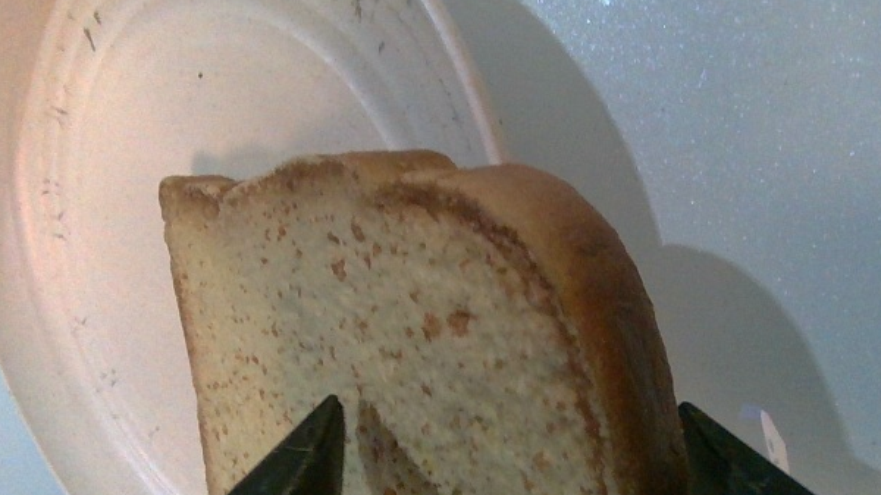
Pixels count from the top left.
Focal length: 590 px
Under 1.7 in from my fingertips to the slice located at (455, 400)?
yep

